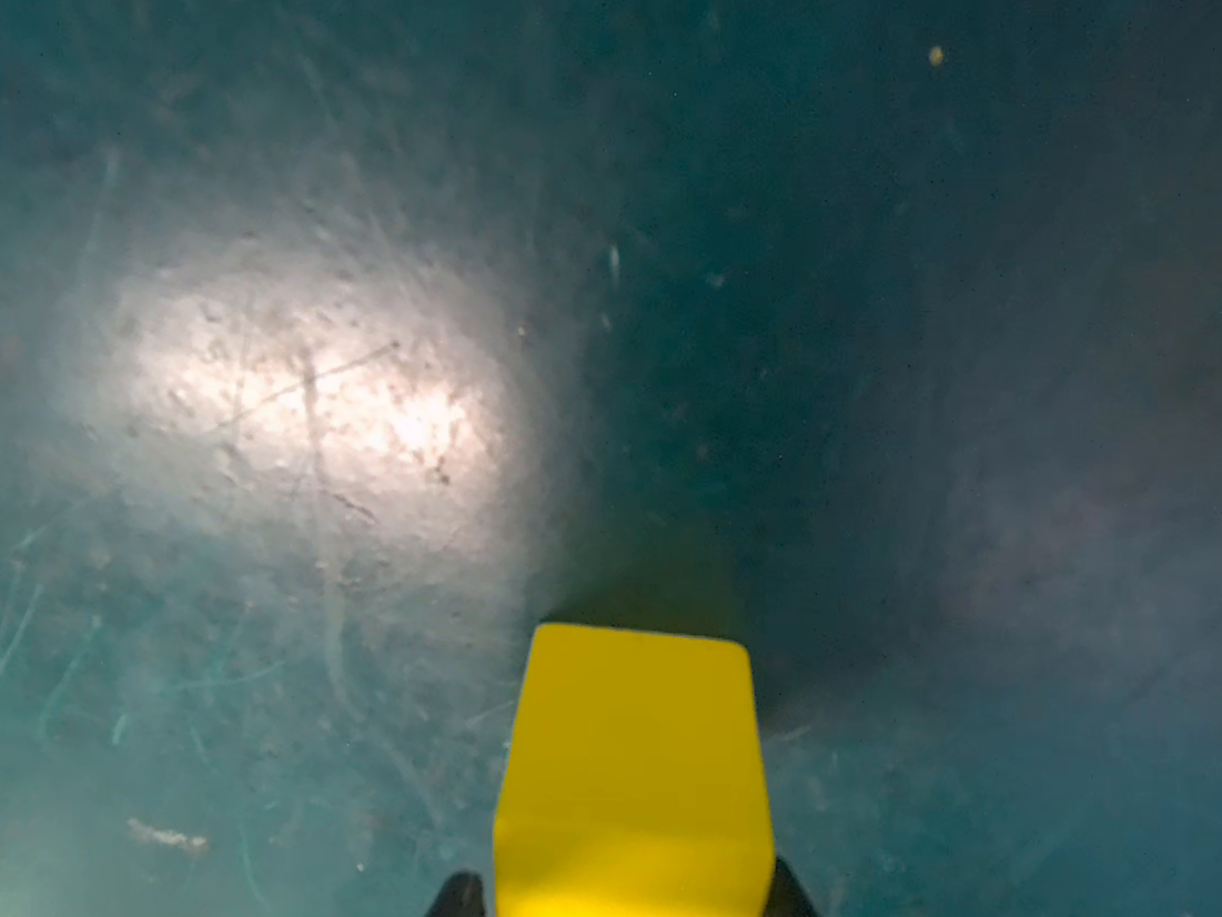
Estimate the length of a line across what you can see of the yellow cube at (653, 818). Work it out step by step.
Real span ≈ 2.9 cm
Edge pixels: (499, 800), (770, 832)
Span in pixels = √((770 - 499)² + (832 - 800)²) = 273 px
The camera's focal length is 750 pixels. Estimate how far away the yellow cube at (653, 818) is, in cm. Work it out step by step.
Depth = focal length · real span / span in pixels = 750 · 2.9 / 273 = 8.0 cm
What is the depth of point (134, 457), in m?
0.097
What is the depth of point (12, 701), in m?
0.121
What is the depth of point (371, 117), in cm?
7.6
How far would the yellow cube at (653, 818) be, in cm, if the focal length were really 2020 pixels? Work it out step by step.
Depth = focal length · real span / span in pixels = 2020 · 2.9 / 273 = 21.5 cm
